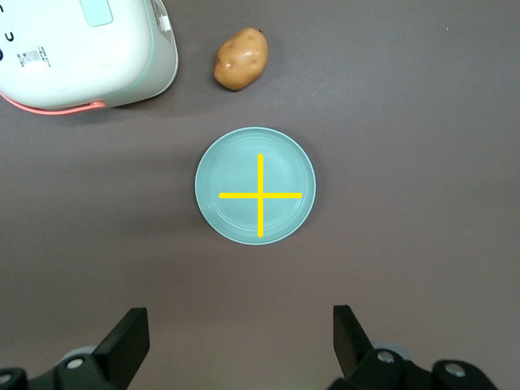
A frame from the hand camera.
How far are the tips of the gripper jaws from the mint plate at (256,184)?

15.2 in

